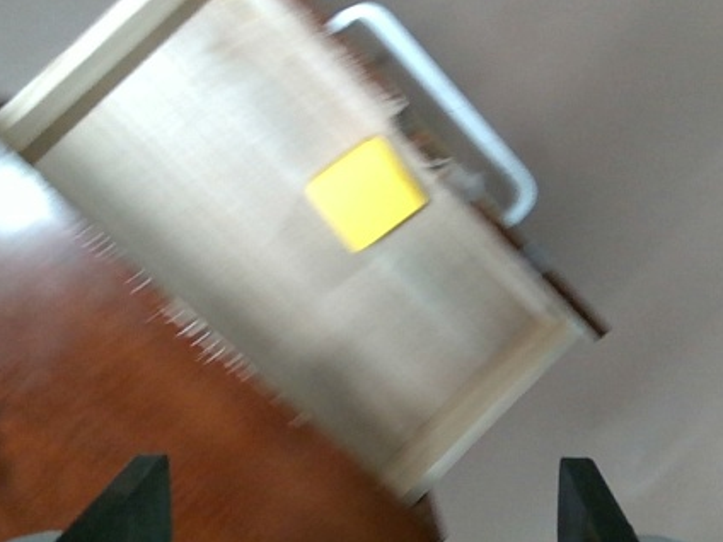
> Photographed from the same distance, which would take up fewer pixels in the image, the drawer at 195,115 or the yellow block at 365,191?
The yellow block.
> Which would be less likely to stick out past the edges of a small coaster if placed on it, the yellow block at 365,191 or the drawer at 195,115?
The yellow block.
